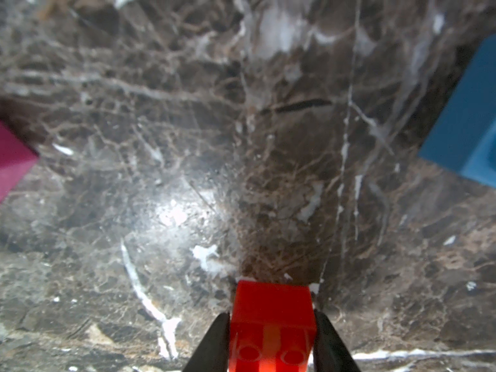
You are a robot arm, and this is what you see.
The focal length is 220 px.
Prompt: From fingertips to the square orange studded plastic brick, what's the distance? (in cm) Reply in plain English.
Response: Around 1.6 centimetres to the square orange studded plastic brick.

